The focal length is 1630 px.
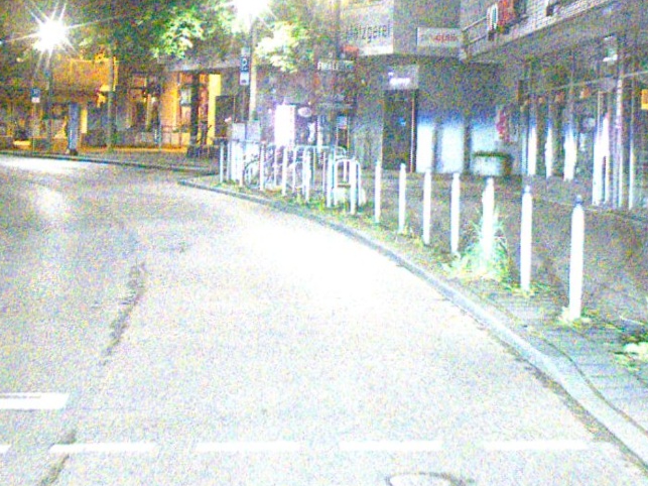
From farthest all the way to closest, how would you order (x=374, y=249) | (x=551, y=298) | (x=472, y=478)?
(x=374, y=249) → (x=551, y=298) → (x=472, y=478)

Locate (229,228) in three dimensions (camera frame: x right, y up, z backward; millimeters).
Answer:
(-1418, 222, -24562)

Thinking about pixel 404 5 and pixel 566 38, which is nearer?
pixel 566 38

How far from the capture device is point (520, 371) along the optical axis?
408 inches

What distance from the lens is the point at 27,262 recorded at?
18395mm

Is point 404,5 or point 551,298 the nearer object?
point 551,298

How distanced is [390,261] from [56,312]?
5.88 m

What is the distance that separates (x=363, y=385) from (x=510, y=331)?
2.36 m

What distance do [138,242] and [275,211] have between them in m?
7.37

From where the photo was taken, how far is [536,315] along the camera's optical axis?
12.6m

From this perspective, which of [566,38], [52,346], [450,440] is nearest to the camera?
[450,440]

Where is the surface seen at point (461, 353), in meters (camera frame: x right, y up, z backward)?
(0.93, -0.71, -11.13)

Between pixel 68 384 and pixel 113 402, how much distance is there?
0.79 meters

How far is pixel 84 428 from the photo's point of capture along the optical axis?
333 inches

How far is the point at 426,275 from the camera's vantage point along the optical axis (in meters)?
16.5

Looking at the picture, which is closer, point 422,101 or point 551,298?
point 551,298

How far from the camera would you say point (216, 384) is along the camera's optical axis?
32.5ft

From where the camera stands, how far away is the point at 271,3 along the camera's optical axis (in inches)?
1816

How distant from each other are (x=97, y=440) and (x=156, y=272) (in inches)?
362

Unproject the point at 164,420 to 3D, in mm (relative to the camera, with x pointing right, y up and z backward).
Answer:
(-839, -889, -8685)

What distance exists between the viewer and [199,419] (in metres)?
8.80

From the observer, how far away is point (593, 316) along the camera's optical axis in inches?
490

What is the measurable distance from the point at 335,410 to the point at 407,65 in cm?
3930
